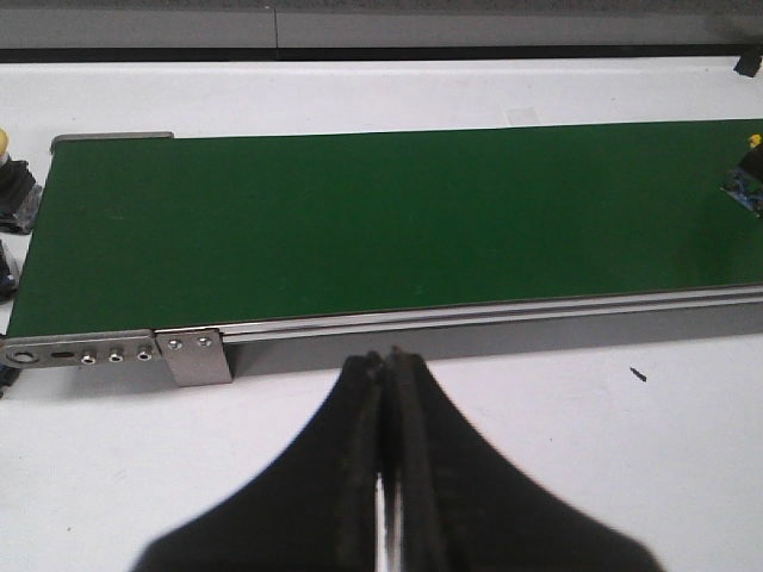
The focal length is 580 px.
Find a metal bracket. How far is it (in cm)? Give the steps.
Pixel: (194, 354)
Endpoints: (165, 359), (224, 355)
Apparent size = √((224 - 165)² + (359 - 355)²) = 59 px
Actual size ≈ 3.3 cm
Depth = focal length · actual size / apparent size = 580 · 3.3 / 59 = 32.4 cm
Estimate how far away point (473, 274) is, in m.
0.36
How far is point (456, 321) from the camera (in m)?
0.35
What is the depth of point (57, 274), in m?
0.33
